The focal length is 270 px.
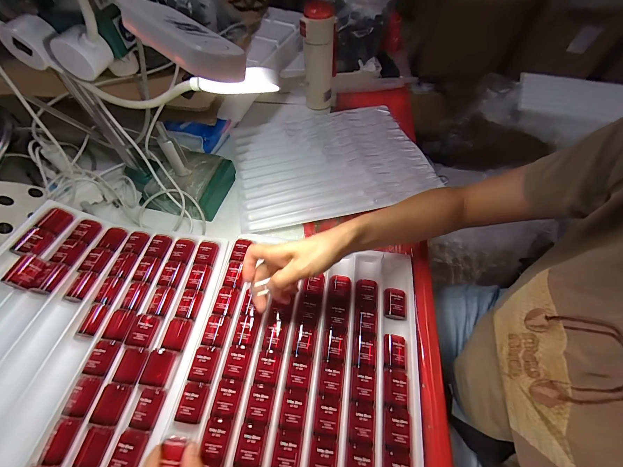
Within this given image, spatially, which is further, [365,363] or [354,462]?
[365,363]

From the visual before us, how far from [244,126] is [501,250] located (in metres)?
0.783

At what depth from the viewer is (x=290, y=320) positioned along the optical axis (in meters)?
0.374

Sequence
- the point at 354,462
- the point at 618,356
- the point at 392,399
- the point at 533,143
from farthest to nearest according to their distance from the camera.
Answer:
the point at 533,143
the point at 392,399
the point at 354,462
the point at 618,356

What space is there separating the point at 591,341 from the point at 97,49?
0.492 meters

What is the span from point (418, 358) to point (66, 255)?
0.543 meters

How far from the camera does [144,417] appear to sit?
0.315m

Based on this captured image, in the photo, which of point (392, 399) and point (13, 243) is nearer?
point (392, 399)

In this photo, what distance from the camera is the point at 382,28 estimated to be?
2.300 ft

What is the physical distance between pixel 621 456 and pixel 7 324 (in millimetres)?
645

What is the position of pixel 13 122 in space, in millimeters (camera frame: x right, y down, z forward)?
(-535, -200, 477)

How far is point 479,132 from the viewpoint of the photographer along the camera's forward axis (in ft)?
3.228

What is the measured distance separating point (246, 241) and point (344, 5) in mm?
595

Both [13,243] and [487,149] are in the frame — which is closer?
[13,243]

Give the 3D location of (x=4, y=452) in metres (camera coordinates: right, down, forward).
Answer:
(-0.358, 0.255, 0.310)

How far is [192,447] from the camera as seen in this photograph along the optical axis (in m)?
0.274

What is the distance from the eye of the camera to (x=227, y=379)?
0.335 meters

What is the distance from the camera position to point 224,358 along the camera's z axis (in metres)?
0.355

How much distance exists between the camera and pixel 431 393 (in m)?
0.347

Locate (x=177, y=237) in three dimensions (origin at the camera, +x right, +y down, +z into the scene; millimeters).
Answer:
(-228, 7, 453)

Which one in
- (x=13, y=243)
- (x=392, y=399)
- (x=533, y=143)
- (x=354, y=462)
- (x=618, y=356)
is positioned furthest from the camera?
(x=533, y=143)

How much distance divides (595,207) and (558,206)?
29mm

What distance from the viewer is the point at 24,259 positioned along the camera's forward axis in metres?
0.371
